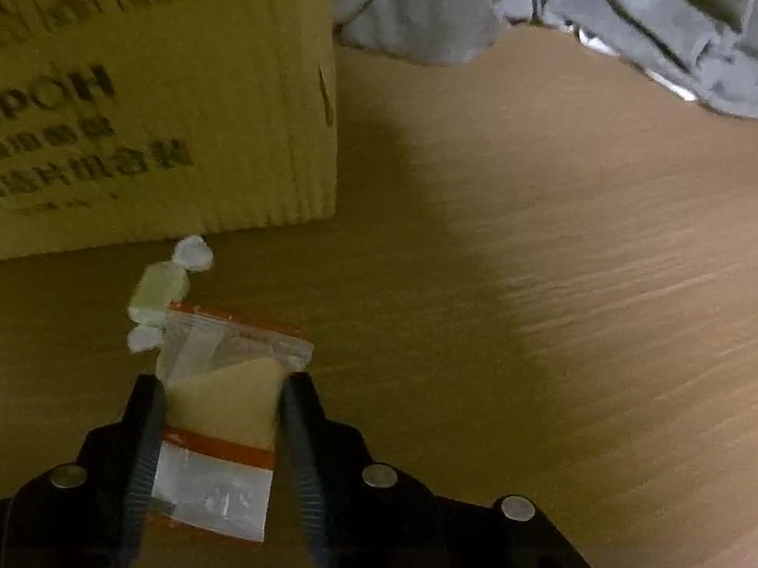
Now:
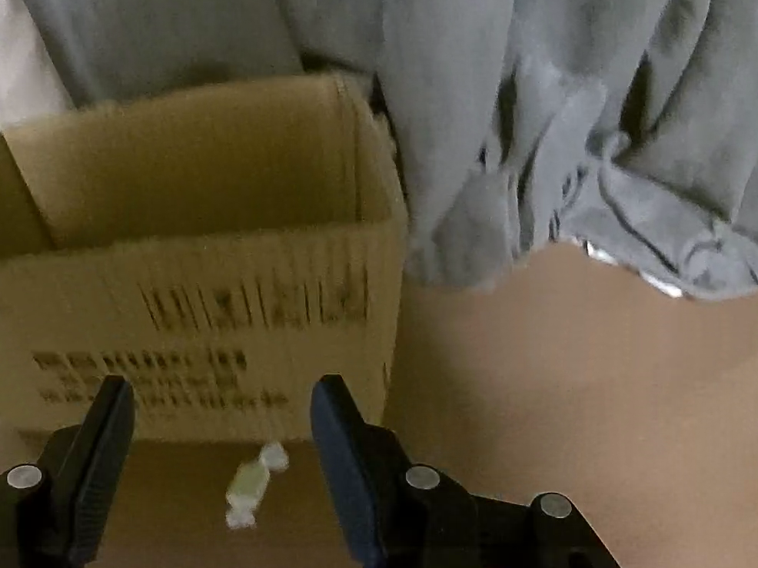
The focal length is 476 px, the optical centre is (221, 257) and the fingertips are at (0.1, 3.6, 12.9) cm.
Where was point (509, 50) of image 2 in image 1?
out of view
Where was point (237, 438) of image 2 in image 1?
[143, 232]
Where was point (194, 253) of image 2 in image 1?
out of view
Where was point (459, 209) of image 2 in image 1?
out of view
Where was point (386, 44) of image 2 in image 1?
out of view
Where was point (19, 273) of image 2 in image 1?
out of view
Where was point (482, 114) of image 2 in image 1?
out of view
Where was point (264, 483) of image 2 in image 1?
[179, 290]
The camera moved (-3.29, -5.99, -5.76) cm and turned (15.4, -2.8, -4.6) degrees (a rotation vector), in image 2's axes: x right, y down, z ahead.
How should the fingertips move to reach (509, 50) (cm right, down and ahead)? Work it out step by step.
In image 1: out of view, so can't triangulate
Depth by eye ≈ 23.0 cm
Right of the camera ≈ 17.5 cm
Down from the camera ≈ -12.6 cm
Offset = (right, down, depth) - fingertips = (17.5, -12.6, 23.0) - (0.1, 3.6, 12.9) = (17.4, -16.2, 10.1) cm
Would closing now pinch that exact spot? no
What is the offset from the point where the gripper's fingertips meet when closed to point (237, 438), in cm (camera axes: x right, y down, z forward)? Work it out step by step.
In image 1: (143, 232)
Lens distortion: too large to triangulate
Depth by eye ≈ 25.0 cm
Right of the camera ≈ 0.9 cm
Down from the camera ≈ 10.0 cm
Offset = (right, down, depth) - fingertips = (0.9, 10.0, 25.0) - (0.1, 3.6, 12.9) = (0.8, 6.4, 12.1) cm
Would closing now pinch that exact spot? no
